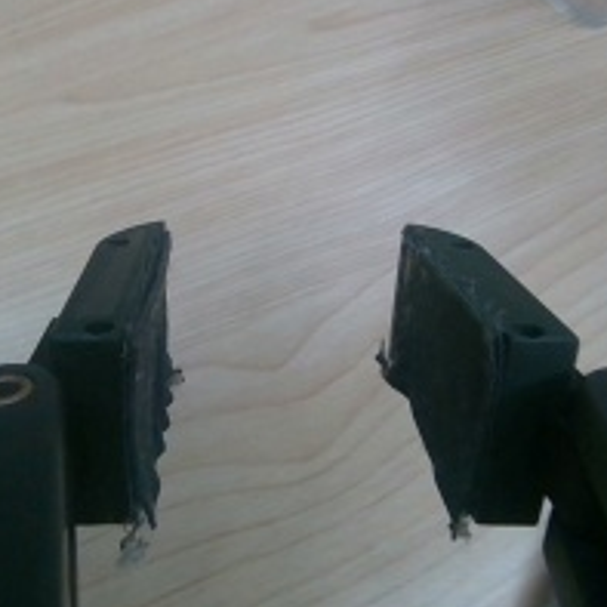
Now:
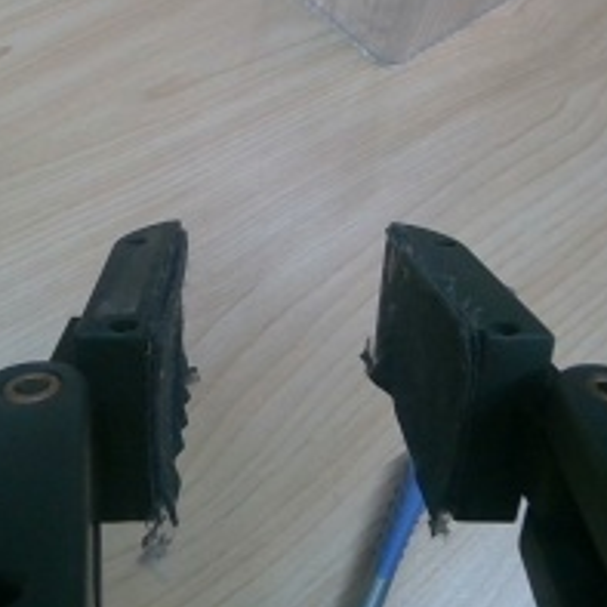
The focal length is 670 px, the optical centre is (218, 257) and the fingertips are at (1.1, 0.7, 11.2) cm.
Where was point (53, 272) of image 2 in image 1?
[195, 200]
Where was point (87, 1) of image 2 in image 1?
out of view
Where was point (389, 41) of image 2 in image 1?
[594, 0]
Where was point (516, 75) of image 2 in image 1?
out of view
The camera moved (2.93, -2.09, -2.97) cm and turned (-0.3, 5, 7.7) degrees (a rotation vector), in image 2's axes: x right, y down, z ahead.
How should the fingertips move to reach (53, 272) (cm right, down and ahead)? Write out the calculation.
In image 1: (195, 200)
Lens distortion: small
With the camera's turn undone = (195, 200) rotated by (0.3, -5, -7.7) degrees = (129, 204)
Shift in x = 129 - 53 = 76 px
Pixels from centre = 129 - 218 = -89 px
Depth = (focal length × move right - pixels from centre × move ahead) / shift = (670 × 2.93 - (-89) × (-2.97)) / 76 = (1963.1 - 264.33) / 76 = 1698.77 / 76 = 22.4 cm
Right of the camera = (x - centre x) × depth / focal length = (53 - 218) × 22.4 / 670 = -5.5 cm
Down from the camera = (y - centre y) × depth / focal length = (272 - 257) × 22.4 / 670 = 0.5 cm
Offset = (right, down, depth) - fingertips = (-5.5, 0.5, 22.4) - (1.1, 0.7, 11.2) = (-6.6, -0.2, 11.2) cm
Between the fingers? no
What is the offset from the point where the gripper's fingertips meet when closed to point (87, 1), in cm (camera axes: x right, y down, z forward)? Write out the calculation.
In image 1: out of view, so can't triangulate
Estimated depth ≈ 29.1 cm
Right of the camera = (x - centre x) × depth / focal length = (87 - 218) × 29.1 / 670 = -5.7 cm
Down from the camera = (y - centre y) × depth / focal length = (1 - 257) × 29.1 / 670 = -11.1 cm
Offset = (right, down, depth) - fingertips = (-5.7, -11.1, 29.1) - (1.1, 0.7, 11.2) = (-6.8, -11.8, 17.9) cm
Between the fingers? no
